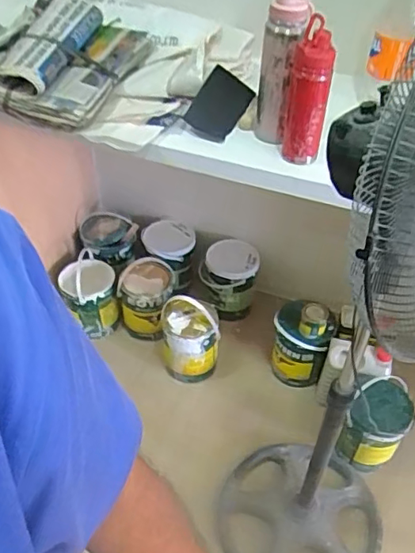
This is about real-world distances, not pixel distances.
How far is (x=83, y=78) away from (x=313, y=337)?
2.750 feet

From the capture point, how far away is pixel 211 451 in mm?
1301

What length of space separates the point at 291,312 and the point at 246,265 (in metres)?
0.22

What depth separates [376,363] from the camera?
4.629 feet

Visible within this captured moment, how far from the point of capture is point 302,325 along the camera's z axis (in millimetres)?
1452

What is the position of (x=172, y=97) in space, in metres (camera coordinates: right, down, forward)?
(-0.070, -0.353, 1.133)

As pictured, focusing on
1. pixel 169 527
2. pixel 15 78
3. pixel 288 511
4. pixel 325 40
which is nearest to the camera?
pixel 169 527

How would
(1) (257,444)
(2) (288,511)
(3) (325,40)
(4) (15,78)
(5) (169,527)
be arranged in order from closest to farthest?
(5) (169,527) < (3) (325,40) < (4) (15,78) < (2) (288,511) < (1) (257,444)

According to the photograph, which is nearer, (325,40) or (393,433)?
(325,40)

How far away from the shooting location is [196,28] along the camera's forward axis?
4.139 feet

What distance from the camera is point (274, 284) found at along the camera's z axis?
1.92 m

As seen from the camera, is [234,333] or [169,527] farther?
[234,333]

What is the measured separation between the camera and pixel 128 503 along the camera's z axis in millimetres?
377

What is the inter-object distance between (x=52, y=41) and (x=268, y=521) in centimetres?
115.5

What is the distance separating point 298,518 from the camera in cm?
124.9

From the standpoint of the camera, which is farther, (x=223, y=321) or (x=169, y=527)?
(x=223, y=321)

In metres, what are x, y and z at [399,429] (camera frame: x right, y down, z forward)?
(0.479, 0.379, 1.302)

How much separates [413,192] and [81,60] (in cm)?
77.6

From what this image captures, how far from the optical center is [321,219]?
1622mm

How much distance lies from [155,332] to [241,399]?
337mm

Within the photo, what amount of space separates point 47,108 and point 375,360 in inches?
38.65

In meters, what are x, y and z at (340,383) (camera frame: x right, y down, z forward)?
(0.238, 0.192, 0.943)

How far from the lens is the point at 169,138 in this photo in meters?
1.10
